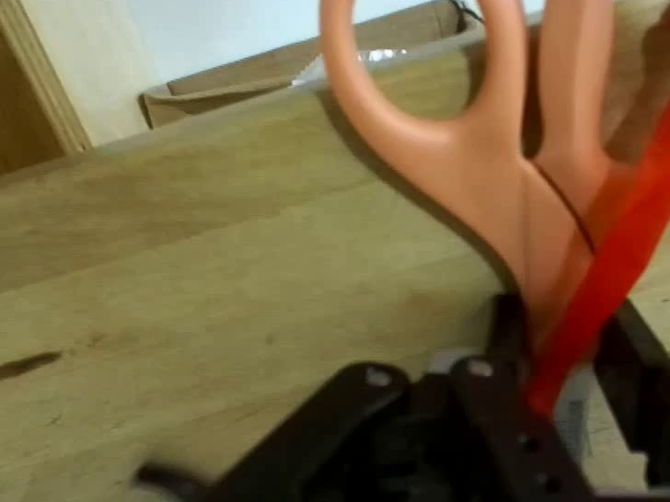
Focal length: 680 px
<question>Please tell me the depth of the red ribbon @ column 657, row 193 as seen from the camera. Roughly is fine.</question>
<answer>About 138 millimeters.</answer>
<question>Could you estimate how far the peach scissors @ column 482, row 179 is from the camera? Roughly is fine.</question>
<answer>About 146 millimeters.</answer>
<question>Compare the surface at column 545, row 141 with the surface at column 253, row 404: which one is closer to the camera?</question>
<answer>The surface at column 545, row 141.</answer>
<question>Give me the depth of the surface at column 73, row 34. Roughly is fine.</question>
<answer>About 268 millimeters.</answer>
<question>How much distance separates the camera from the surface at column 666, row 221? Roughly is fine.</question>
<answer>About 141 millimeters.</answer>
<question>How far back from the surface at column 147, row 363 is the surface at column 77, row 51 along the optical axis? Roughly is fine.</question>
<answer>About 92 millimeters.</answer>
